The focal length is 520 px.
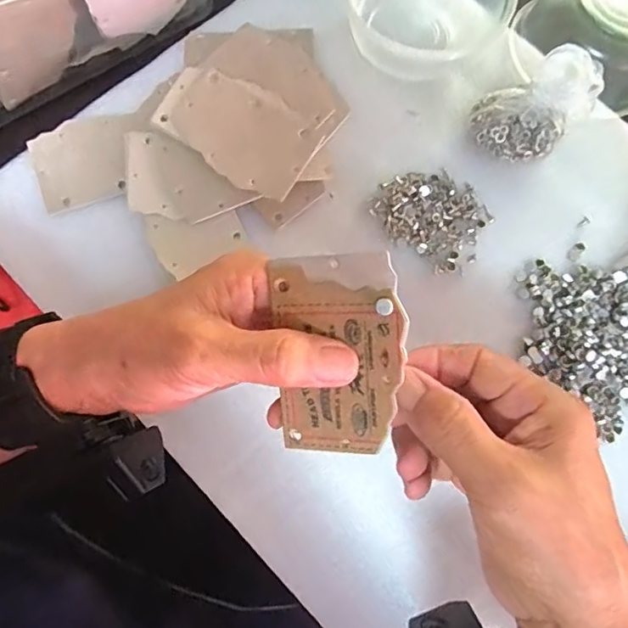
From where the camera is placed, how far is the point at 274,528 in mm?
293

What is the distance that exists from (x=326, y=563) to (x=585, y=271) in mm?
238

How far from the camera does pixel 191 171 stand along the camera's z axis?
1.068ft

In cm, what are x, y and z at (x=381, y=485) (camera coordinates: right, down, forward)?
(3.8, 9.7, 29.4)

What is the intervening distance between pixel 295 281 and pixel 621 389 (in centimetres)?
22.3

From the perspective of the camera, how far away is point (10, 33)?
302 millimetres

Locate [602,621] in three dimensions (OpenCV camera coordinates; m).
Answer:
(0.101, 0.108, 0.183)

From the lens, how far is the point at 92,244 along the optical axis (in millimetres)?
330

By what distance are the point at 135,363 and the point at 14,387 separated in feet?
0.217

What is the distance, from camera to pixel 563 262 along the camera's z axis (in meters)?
0.337

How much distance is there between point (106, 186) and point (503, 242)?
0.259 meters

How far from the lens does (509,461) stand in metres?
0.195

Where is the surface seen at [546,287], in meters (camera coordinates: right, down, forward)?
(0.146, -0.017, 0.328)

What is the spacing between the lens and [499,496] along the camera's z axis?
0.191 meters

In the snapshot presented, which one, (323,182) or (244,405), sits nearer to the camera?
(244,405)

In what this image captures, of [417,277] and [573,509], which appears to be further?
[417,277]

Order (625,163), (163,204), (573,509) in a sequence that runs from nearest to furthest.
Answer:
(573,509)
(163,204)
(625,163)

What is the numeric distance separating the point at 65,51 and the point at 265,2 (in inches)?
5.66

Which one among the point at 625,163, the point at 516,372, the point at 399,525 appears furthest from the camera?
the point at 625,163

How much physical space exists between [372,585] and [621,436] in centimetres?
17.0

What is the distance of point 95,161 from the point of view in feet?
1.102

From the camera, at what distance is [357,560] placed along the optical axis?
288 mm
